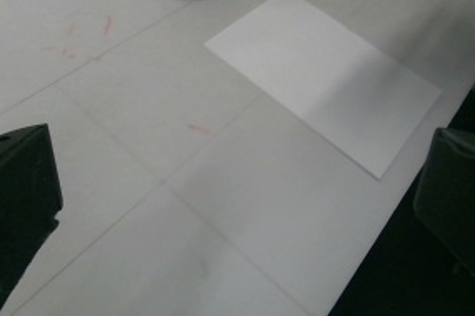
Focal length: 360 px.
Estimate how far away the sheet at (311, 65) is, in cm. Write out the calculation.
Actual span: about 14.6 cm
Endpoints: (243, 16), (410, 135)
Apparent span = sqrt((410 - 243)^2 + (135 - 16)^2) = 205 px
Distance = focal length * actual span / apparent span = 360 * 14.6 / 205 = 25.6 cm
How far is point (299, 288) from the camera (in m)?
0.179
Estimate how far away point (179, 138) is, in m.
0.210
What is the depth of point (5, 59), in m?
0.216
